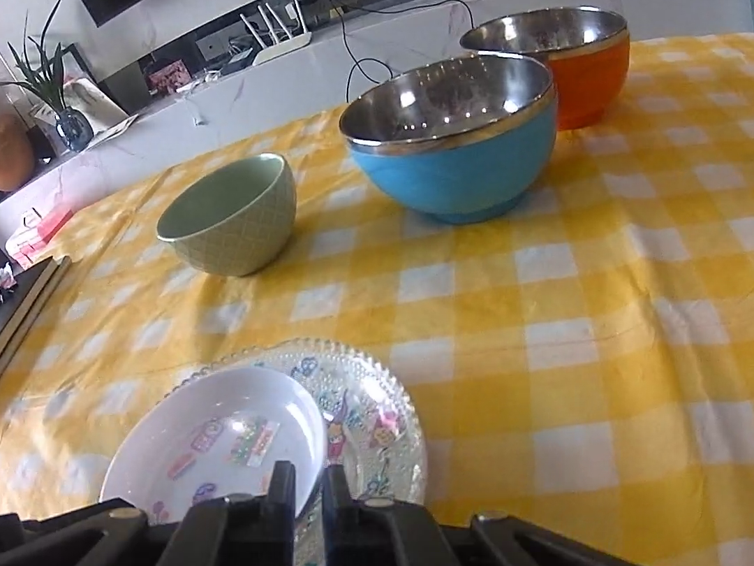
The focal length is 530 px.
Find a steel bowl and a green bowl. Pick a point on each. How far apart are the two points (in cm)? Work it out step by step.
Steel bowl: at (451, 138), depth ≈ 22.1 cm
Green bowl: at (230, 223), depth ≈ 29.3 cm
Gap in the image plane ≈ 11.3 cm
Depth gap = 29.3 - 22.1 = 7.2 cm
Straight-line distance = sqrt(gap in the image plane^2 + depth gap^2) = sqrt(11.3^2 + 7.2^2) = 13.4 cm
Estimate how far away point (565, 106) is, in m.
0.290
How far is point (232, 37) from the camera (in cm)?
157.7
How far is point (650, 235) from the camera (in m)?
0.219
